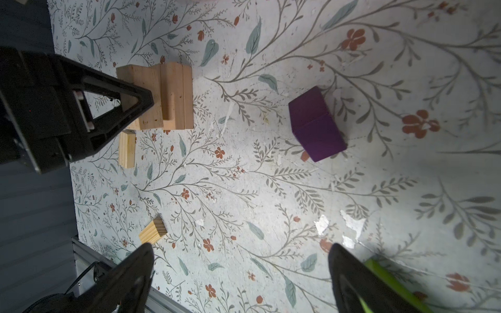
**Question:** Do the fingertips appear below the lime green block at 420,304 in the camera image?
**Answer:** No.

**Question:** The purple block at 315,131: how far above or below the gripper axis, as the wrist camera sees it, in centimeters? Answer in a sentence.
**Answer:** To bring the jaws onto the purple block at 315,131 vertically in the wrist view, the gripper should travel 4.0 cm up.

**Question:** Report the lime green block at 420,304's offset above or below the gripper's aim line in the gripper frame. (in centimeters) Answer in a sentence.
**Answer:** Viewed through the wrist-mounted camera, the lime green block at 420,304 is displaced vertically from the gripper's boresight by 6.5 cm down.

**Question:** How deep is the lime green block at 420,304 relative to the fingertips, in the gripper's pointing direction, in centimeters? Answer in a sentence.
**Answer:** To be level with the lime green block at 420,304, the gripper must still advance 0.6 cm.

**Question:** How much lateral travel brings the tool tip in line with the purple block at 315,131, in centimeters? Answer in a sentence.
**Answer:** The lateral shift required before the jaws line up with the purple block at 315,131 is 5.9 cm right.

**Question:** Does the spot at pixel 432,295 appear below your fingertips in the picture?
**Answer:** Yes.

